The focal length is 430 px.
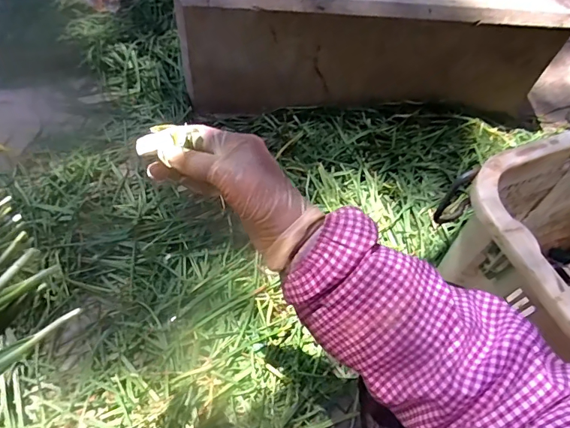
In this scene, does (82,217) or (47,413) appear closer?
(47,413)

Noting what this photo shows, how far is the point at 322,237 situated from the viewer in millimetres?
301

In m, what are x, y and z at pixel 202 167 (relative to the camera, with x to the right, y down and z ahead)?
(-0.060, -0.034, 0.307)

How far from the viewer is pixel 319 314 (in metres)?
0.325

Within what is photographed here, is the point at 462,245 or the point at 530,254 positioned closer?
the point at 530,254

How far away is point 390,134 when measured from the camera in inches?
37.64

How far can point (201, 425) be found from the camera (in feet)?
2.020

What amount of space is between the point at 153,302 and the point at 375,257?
1.777 ft

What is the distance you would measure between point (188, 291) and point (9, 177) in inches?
18.83

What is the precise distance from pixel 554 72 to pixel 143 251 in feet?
3.571

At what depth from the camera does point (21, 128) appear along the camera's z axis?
38.03 inches

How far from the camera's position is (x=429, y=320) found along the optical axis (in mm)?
306

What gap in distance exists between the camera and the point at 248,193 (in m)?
0.298

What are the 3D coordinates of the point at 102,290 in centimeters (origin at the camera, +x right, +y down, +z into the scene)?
(-32.2, 13.4, 75.0)

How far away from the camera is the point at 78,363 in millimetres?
690

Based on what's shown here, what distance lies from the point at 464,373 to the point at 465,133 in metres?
0.754

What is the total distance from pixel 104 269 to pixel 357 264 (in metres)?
0.603

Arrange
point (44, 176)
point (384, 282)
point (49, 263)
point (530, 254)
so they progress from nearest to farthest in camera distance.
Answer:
1. point (384, 282)
2. point (530, 254)
3. point (49, 263)
4. point (44, 176)

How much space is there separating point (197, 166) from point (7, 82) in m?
0.974

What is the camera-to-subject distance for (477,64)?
0.908 metres

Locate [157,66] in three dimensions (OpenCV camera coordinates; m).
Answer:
(-0.294, -0.339, 0.968)

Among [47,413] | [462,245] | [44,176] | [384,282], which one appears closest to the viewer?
[384,282]

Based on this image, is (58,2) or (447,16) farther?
(58,2)
